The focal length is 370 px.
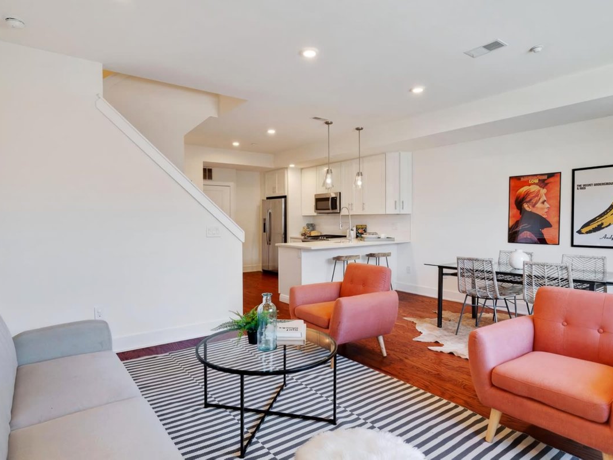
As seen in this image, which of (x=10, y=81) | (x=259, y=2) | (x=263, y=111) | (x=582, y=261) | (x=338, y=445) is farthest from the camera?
(x=263, y=111)

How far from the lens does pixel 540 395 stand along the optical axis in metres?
1.82

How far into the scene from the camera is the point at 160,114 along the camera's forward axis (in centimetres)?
471

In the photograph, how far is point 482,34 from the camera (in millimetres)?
2835

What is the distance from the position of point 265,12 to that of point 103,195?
7.21 feet

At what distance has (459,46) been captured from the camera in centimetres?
304

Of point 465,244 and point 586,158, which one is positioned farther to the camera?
point 465,244

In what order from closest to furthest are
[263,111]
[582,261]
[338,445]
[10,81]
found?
[338,445] → [10,81] → [582,261] → [263,111]

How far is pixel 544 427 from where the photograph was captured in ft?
6.01

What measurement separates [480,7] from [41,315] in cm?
420

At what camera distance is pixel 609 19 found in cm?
260

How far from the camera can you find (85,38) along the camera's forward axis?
10.0ft

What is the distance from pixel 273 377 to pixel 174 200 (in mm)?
2050

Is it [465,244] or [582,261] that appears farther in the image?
[465,244]

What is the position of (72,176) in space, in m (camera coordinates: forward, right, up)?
(3.43, -2.07, 0.48)

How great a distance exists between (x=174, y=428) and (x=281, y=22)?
2.81 metres

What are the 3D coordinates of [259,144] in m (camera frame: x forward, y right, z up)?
(7.07, -0.87, 1.62)

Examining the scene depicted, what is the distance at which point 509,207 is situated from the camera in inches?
195

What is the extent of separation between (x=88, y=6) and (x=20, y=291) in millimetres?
2311

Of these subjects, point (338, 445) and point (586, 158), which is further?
point (586, 158)

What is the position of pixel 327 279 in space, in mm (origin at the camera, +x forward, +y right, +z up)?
(5628, 322, -743)

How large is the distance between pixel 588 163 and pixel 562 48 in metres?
1.82

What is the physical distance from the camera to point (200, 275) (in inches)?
160
